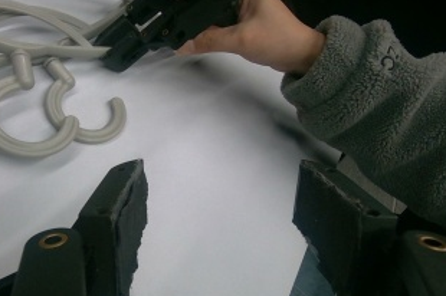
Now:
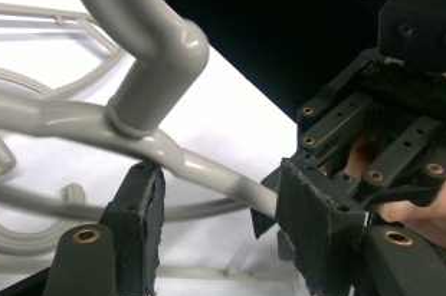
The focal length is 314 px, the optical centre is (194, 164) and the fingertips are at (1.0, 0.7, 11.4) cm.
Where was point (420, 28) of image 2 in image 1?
out of view
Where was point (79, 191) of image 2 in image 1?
[122, 102]
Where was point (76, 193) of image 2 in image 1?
[120, 103]
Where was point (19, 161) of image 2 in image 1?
[77, 80]
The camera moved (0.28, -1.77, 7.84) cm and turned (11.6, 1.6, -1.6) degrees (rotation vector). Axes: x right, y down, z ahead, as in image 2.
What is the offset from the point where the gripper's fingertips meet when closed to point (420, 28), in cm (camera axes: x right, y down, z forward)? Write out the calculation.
Match in image 1: out of view, so can't triangulate
Depth by eye ≈ 14.1 cm
Right of the camera ≈ 10.3 cm
Down from the camera ≈ -6.2 cm
Offset = (right, down, depth) − fingertips = (10.3, -6.2, 14.1) − (1.0, 0.7, 11.4) = (9.3, -6.9, 2.7) cm
Between the fingers? no
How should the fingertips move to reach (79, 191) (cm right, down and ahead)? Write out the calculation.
Match in image 1: (122, 102)
Lens distortion: small
Without the rotation = (122, 102) rotated by (-11.6, -1.6, 1.6) degrees = (115, 164)
Disparity in x = 115 − 79 = 36 px
Pixels from centre = 115 − 194 = -79 px
Depth = (focal length × move right − pixels from centre × move ahead) ÷ disparity = (314 × 0.28 − (-79) × 7.84) ÷ 36 = (87.92 − (-619.36)) ÷ 36 = 707.28 ÷ 36 = 19.6 cm
Right of the camera = (x − centre x) × depth ÷ focal length = (79 − 194) × 19.6 ÷ 314 = -7.2 cm
Down from the camera = (y − centre y) × depth ÷ focal length = (191 − 164) × 19.6 ÷ 314 = 1.7 cm
Offset = (right, down, depth) − fingertips = (-7.2, 1.7, 19.6) − (1.0, 0.7, 11.4) = (-8.2, 1.0, 8.2) cm
Between the fingers? no
